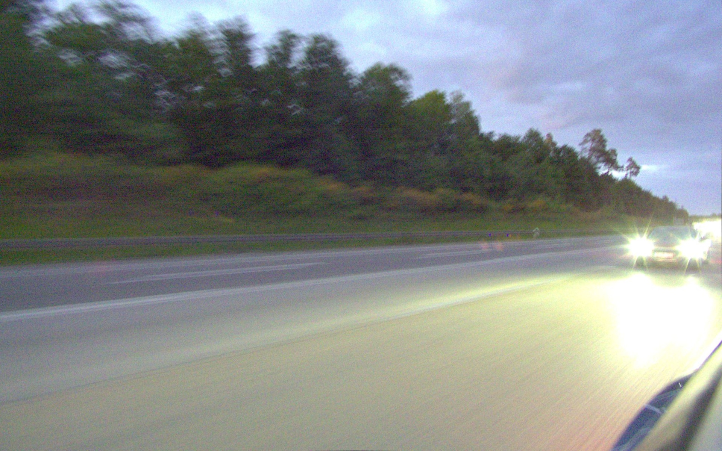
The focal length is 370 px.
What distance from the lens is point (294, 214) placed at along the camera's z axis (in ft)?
88.3

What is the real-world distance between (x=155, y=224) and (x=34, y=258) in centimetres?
655

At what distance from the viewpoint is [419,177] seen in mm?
49521

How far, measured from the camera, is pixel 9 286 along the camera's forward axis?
885 cm

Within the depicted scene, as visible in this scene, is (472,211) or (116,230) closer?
(116,230)

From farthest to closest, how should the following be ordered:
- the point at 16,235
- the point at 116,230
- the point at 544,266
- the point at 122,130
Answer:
the point at 122,130, the point at 116,230, the point at 16,235, the point at 544,266

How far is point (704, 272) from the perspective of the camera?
37.7 feet

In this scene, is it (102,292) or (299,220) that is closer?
(102,292)

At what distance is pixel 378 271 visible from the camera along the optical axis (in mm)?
11785

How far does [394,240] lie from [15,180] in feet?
67.8

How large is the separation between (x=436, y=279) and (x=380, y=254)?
8527mm

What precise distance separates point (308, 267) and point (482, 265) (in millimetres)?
6225

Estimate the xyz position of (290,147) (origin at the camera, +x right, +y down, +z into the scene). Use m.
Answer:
(-6.61, -7.10, 37.23)

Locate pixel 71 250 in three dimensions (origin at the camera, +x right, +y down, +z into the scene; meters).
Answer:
(-12.07, 1.19, 15.83)

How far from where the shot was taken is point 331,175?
36.0m

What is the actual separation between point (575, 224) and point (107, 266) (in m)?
63.8

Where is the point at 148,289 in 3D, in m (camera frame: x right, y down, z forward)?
(-4.64, 1.48, 8.35)

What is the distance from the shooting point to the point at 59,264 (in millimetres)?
13862

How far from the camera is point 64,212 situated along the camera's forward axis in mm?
18624

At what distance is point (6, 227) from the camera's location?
16553 mm

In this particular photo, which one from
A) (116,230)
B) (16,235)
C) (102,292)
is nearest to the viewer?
(102,292)

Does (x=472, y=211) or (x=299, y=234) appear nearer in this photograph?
(x=299, y=234)

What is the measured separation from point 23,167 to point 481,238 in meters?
32.9
